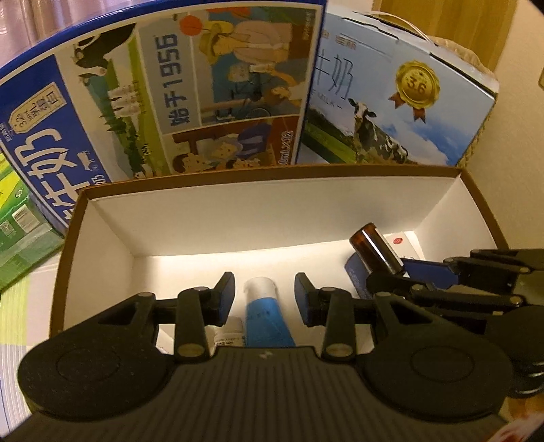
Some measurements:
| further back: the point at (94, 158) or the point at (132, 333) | The point at (94, 158) |
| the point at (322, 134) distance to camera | 33 cm |
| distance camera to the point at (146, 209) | 18 cm |
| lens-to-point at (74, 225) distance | 14 cm |
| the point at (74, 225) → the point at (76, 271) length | 3 cm |
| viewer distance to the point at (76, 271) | 14 cm |
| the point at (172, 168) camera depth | 22 cm |
